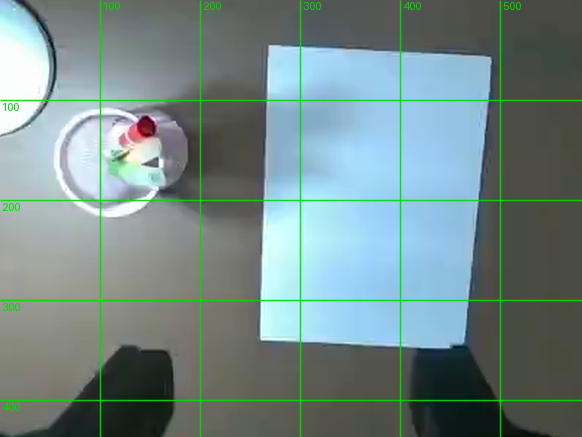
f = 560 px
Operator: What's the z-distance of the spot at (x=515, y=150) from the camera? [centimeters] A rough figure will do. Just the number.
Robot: 53
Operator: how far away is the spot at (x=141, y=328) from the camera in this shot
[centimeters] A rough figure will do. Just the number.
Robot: 60
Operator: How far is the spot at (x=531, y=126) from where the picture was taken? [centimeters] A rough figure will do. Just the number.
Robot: 53
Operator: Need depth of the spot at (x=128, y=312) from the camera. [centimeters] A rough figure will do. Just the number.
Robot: 59
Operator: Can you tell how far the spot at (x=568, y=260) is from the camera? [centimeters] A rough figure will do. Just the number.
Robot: 55
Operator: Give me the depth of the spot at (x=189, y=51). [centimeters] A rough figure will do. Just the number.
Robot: 53
